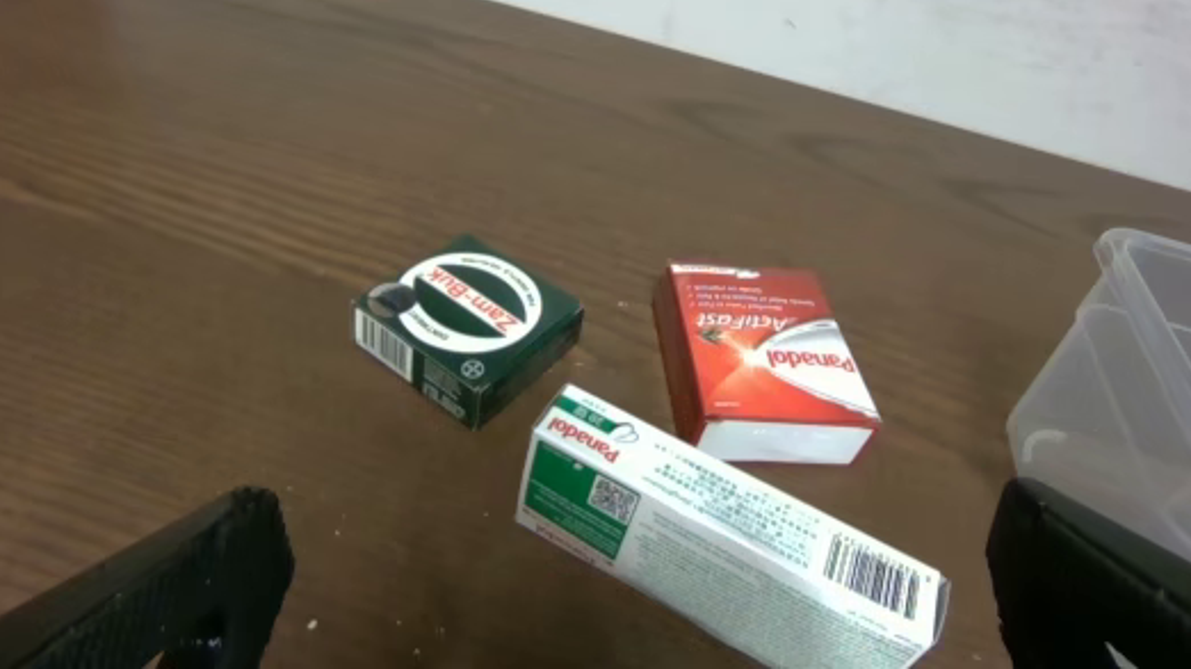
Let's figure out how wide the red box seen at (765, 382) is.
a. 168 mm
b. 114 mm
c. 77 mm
c.
